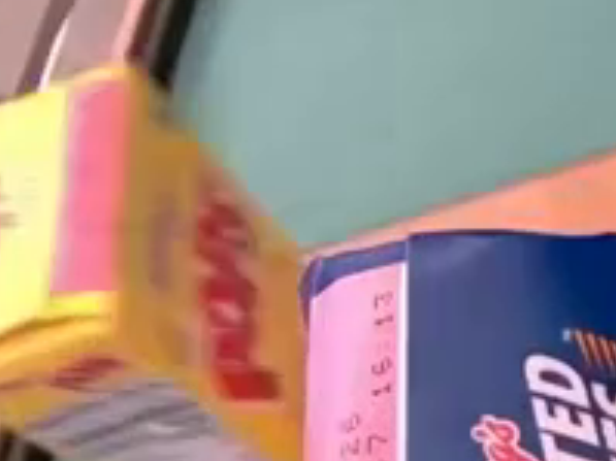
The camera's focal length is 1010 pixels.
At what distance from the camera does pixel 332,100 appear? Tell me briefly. Roughly 426 mm.
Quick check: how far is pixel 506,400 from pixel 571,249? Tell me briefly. 20 mm
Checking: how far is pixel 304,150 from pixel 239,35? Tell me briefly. Best guess: 85 mm.
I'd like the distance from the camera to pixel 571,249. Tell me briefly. Approximately 104 mm.
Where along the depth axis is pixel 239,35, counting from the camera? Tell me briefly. 475 mm from the camera.
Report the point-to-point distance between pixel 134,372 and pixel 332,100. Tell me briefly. Approximately 246 mm.
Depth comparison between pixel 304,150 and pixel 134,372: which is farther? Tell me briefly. Pixel 304,150 is further.
